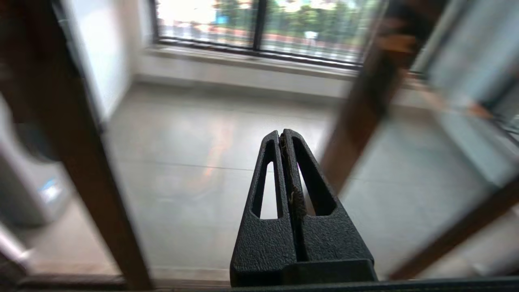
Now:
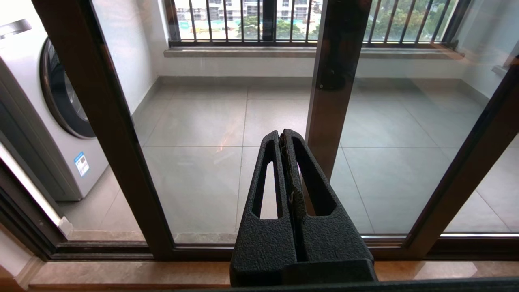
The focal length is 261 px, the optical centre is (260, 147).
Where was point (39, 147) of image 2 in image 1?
out of view
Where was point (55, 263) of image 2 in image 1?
out of view
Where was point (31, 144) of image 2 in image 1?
out of view
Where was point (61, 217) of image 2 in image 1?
[25, 253]
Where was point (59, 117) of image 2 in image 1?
[25, 147]
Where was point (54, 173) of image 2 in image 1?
[16, 201]
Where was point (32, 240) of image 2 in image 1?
out of view
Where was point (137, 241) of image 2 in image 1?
[112, 276]
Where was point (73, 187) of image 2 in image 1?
[39, 213]
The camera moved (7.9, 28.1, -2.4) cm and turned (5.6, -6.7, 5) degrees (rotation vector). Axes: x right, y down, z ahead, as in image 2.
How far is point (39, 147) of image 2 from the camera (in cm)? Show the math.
In image 1: out of view, so can't triangulate
Depth by eye ≈ 101.8 cm
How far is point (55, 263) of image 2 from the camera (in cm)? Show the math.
In image 1: out of view, so can't triangulate
Depth by eye ≈ 100.4 cm
